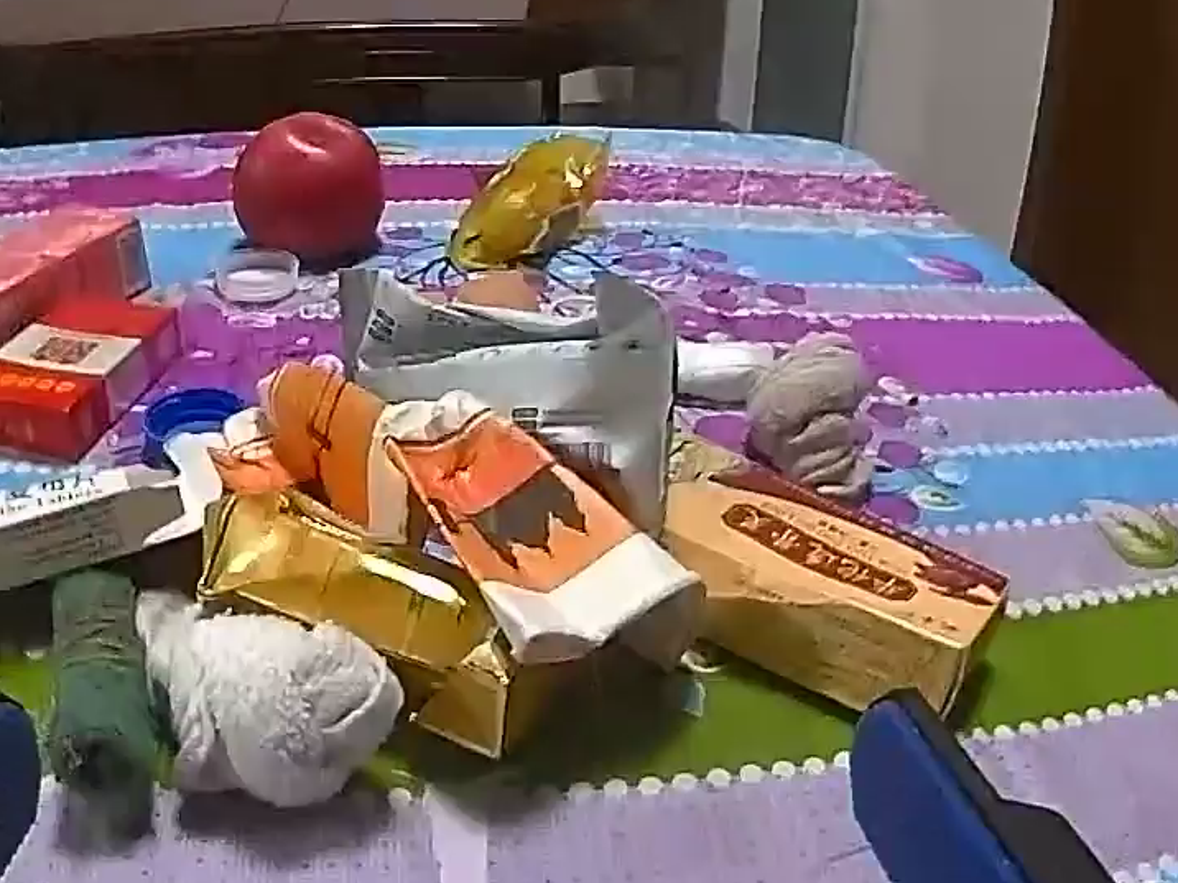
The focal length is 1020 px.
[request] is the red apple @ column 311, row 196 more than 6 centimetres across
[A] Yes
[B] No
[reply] [A] Yes
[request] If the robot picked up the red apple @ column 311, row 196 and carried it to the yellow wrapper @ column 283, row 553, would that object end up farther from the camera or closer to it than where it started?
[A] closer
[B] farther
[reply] [A] closer
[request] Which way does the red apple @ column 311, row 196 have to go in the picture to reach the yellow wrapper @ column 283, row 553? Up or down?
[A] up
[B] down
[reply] [B] down
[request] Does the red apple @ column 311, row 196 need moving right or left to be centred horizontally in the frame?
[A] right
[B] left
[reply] [A] right
